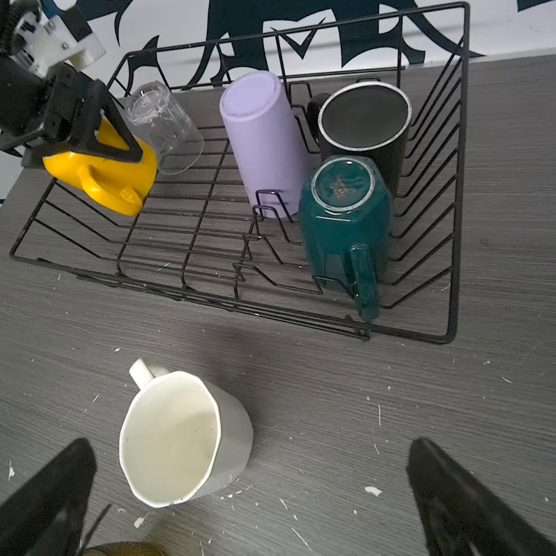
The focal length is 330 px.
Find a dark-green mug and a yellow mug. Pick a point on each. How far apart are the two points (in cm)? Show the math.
Dark-green mug: at (346, 195), depth ≈ 24.1 cm
Yellow mug: at (116, 183), depth ≈ 35.0 cm
Offset in the image plane ≈ 21.9 cm
Depth offset = 35.0 - 24.1 = 10.9 cm
Distance = sqrt(offset in the image plane^2 + depth offset^2) = sqrt(21.9^2 + 10.9^2) = 24.5 cm
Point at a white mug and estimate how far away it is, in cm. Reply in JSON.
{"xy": [187, 433], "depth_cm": 31.2}
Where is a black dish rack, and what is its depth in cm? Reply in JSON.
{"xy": [207, 250], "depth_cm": 43.5}
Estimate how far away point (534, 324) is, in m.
0.294
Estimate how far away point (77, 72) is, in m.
0.295
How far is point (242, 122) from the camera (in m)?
0.291
